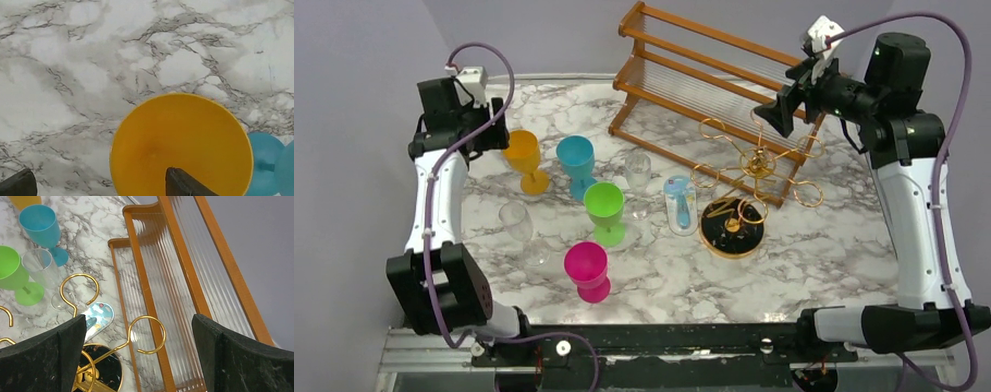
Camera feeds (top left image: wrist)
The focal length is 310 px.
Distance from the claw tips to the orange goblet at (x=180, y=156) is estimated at 142 millimetres.
